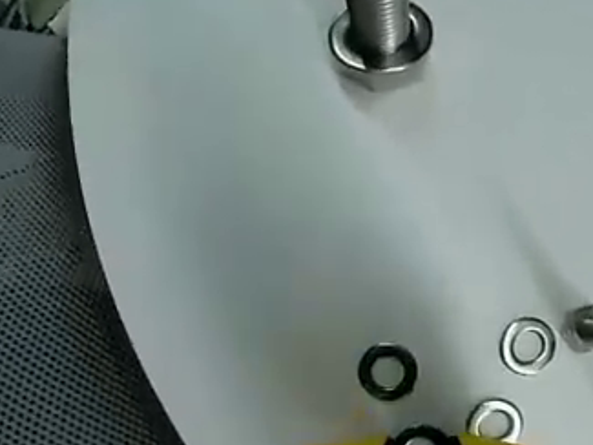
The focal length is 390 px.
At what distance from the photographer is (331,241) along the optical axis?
0.130 meters

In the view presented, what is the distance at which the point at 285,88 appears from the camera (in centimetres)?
14.7

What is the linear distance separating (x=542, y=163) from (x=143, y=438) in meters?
0.201

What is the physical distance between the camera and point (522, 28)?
12.5 centimetres

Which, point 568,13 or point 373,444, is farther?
point 568,13

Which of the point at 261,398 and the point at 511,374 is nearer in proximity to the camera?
the point at 511,374

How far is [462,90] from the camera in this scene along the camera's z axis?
0.416 feet

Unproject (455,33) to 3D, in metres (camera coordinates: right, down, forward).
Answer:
(0.057, -0.078, 0.132)

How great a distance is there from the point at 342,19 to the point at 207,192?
81mm

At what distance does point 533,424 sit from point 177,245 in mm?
146

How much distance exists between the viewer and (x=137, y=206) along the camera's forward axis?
6.19 inches

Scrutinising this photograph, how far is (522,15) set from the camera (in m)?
0.126

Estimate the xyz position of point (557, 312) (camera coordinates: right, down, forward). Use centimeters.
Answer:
(8.5, 2.9, 10.3)

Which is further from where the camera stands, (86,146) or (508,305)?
(86,146)

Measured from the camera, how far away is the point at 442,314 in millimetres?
115

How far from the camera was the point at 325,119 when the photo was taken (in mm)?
139

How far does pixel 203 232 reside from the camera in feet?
0.476

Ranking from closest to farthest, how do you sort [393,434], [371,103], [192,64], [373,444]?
[373,444], [393,434], [371,103], [192,64]

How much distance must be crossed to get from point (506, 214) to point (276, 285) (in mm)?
82

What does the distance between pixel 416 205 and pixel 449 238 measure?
16 millimetres

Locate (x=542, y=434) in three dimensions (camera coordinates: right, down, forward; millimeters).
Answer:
(80, 73, 97)

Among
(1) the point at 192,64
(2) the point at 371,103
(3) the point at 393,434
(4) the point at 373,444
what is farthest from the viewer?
(1) the point at 192,64

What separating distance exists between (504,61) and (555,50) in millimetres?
25
